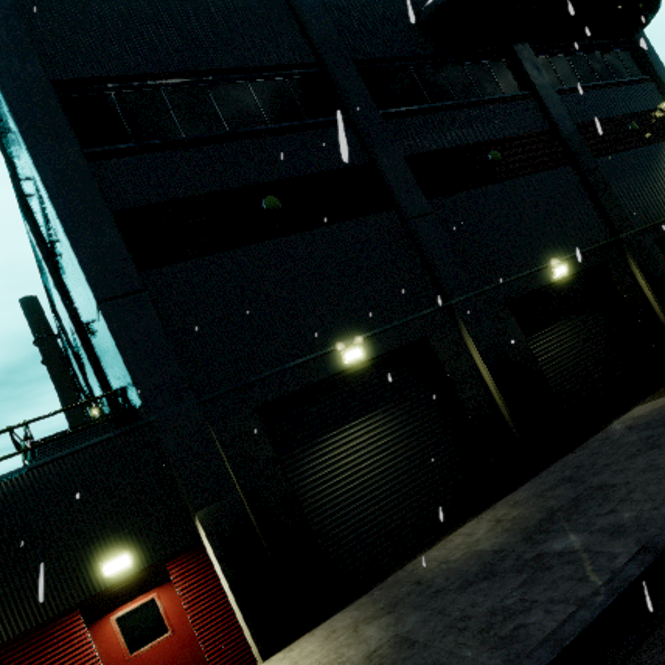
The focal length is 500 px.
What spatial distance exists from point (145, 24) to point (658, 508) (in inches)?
590

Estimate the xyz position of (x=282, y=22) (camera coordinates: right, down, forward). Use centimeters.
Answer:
(-140, -846, 1497)

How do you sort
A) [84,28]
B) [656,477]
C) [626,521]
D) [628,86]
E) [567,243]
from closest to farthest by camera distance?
[626,521] < [656,477] < [84,28] < [567,243] < [628,86]

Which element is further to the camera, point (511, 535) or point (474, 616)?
point (511, 535)

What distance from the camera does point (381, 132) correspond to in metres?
14.6

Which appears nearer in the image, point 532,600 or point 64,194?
point 532,600

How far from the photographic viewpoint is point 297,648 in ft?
27.0

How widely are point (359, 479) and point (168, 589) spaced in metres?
4.52

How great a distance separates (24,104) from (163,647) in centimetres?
1097

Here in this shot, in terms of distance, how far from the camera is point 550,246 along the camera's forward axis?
15.9 meters

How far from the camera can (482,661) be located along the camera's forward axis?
5.30 meters

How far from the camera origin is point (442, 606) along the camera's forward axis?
23.6 feet

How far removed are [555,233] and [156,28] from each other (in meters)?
12.5

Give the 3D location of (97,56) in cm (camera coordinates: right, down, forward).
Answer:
(-537, -617, 1220)

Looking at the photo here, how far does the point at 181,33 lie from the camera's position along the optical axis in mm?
13417

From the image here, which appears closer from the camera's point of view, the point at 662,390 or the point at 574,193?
the point at 662,390

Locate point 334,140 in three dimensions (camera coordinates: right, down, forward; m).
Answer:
(0.06, -5.02, 14.07)

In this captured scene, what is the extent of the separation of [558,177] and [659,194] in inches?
203

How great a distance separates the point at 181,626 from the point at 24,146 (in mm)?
10006

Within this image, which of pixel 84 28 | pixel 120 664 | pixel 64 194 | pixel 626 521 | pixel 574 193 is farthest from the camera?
pixel 574 193

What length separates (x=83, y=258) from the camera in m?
10.0

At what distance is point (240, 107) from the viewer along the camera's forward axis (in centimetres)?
1341

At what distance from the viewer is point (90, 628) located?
25.8 ft
